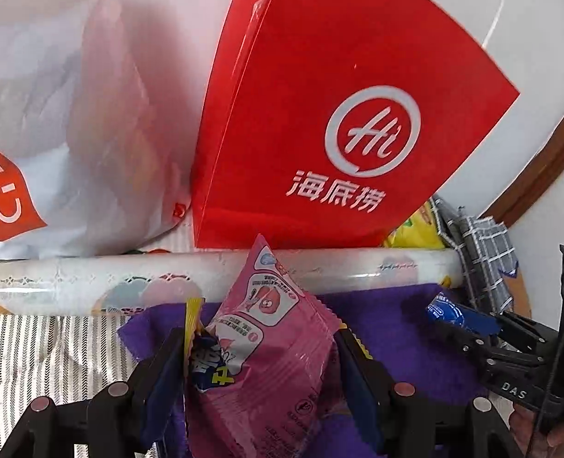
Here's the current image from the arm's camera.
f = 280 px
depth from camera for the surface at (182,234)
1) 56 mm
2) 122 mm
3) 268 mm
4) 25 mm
3) 268 mm
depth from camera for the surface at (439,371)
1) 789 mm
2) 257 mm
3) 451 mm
2) 257 mm
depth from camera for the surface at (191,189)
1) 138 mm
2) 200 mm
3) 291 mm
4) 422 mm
3) 291 mm
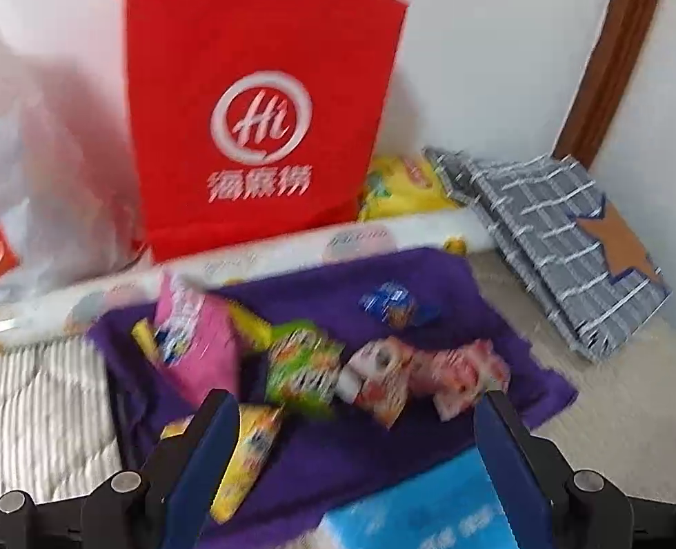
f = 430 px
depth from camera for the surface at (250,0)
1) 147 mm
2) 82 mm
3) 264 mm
3) 264 mm
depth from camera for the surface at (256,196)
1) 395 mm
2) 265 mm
1) 395 mm
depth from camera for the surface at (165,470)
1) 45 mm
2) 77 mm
2) 77 mm
